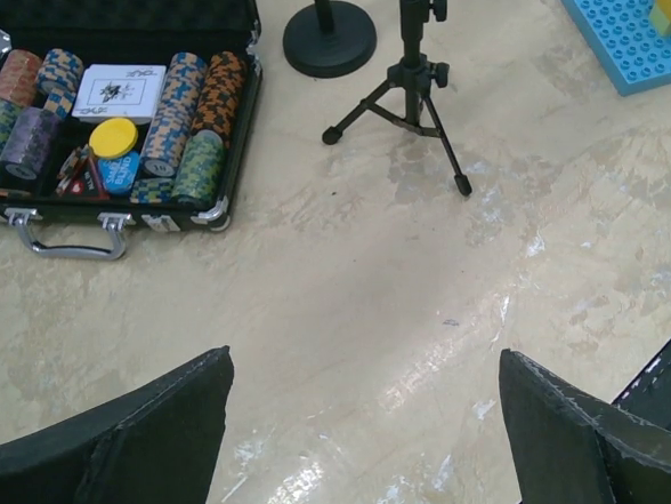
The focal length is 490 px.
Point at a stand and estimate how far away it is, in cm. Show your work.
Pixel: (331, 31)
Edge pixels: (283, 39), (376, 39)
Apparent size = 376 − 283 = 93 px
True size ≈ 10.7 cm
Depth = focal length × true size ÷ apparent size = 490 × 10.7 ÷ 93 = 56.4 cm
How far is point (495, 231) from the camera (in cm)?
47.4
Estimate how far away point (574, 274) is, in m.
0.453
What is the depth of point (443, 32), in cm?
57.6
